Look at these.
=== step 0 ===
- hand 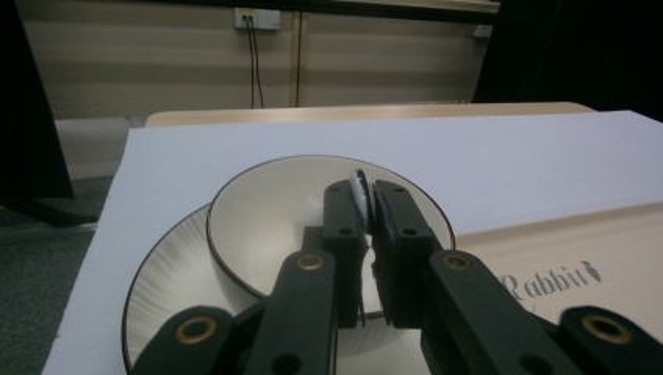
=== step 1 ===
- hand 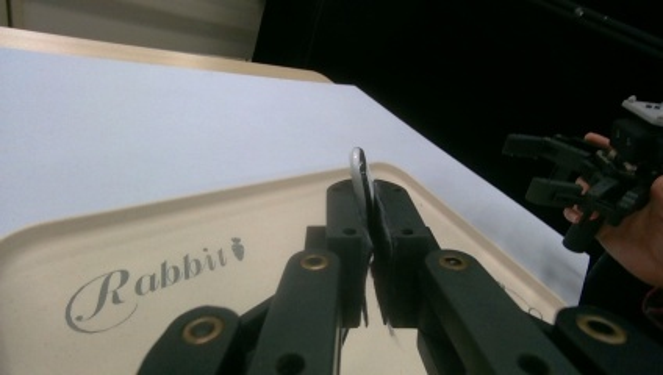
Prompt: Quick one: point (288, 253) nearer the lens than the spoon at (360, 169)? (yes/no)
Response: no

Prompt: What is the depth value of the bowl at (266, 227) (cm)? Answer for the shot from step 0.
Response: 19.7 centimetres

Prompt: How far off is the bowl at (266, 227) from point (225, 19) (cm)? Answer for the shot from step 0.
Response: 124.6 centimetres

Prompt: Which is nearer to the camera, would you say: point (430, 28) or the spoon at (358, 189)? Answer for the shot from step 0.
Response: the spoon at (358, 189)

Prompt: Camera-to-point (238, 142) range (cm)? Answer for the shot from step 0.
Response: 36.2 centimetres

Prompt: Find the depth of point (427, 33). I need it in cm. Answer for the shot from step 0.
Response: 153.2 centimetres

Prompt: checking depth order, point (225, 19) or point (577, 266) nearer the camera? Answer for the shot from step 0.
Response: point (577, 266)

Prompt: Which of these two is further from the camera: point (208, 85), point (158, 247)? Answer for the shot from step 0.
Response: point (208, 85)

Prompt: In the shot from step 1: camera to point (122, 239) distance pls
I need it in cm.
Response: 19.7 centimetres

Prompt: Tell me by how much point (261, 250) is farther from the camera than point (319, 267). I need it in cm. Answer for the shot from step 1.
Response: 16.6 centimetres

